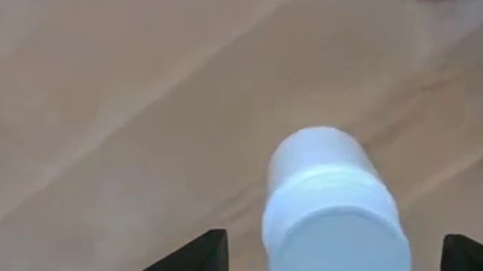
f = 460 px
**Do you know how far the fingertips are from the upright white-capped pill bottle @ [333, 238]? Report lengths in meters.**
0.005m

